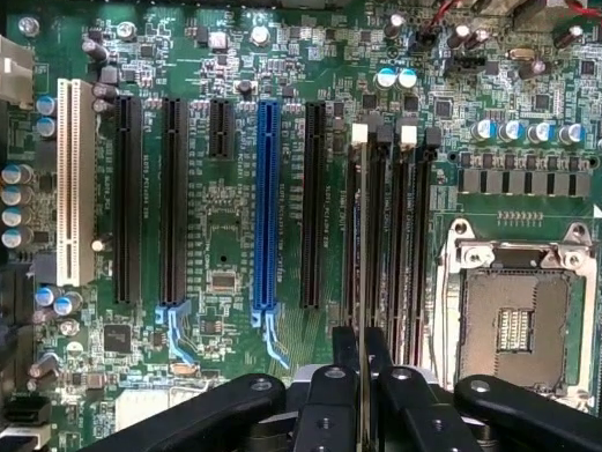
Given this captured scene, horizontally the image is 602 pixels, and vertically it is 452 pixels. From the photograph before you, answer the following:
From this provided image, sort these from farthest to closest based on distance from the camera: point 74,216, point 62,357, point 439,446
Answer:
point 62,357, point 74,216, point 439,446

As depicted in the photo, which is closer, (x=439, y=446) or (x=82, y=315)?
(x=439, y=446)

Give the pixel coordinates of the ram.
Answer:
(364, 427)

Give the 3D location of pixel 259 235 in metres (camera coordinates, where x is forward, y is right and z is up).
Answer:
(0.198, -0.018, -0.004)

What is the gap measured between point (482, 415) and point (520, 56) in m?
0.164

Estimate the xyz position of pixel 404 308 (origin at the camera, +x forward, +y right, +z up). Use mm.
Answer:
(206, 47, -37)

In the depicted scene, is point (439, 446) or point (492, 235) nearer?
point (439, 446)

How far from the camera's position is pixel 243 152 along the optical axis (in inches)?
8.05

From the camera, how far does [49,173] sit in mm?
204

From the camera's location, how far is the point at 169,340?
197 mm

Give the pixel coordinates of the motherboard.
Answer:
(220, 80)

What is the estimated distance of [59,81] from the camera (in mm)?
186

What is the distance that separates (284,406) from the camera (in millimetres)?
106

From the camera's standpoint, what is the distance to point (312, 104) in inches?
7.62

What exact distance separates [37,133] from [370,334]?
16.7cm

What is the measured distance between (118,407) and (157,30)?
0.554 feet

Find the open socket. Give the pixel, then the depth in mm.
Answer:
(514, 323), 208 mm

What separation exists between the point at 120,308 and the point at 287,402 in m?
0.129

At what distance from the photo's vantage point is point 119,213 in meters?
0.200

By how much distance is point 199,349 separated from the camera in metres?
0.212
